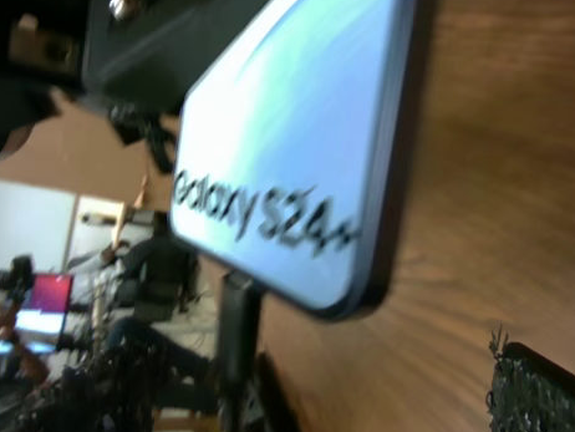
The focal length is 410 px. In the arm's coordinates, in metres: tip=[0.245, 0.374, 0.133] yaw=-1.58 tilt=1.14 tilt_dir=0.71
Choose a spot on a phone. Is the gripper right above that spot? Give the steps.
Phone: at (299, 111)
Going straight down, the gripper lands at: (329, 361)
Error right in the picture ≈ 0.032 m (measured parallel to the ground, though from here the point appears left of the landing spot)
Error up in the picture ≈ 0.041 m
Picture right, in the arm's axes = (cos(yaw), sin(yaw)) = (cos(-1.58), sin(-1.58)) = (-0.009, -1.000)
Picture up, in the arm's axes = (-sin(yaw), cos(yaw)) = (1.000, -0.009)
Move = error right * picture right + error up * picture up = 0.032 * (-0.009, -1.000) + 0.041 * (1.000, -0.009) = (0.041, -0.032) m
Goal = tip + move = (0.245, 0.374) + (0.041, -0.032) = (0.286, 0.342) m
Length of the move = sqrt(0.041^2 + (-0.032)^2) = 0.052 m
Lined up (within 0.02 m)? 0.052 >= 0.02, so no
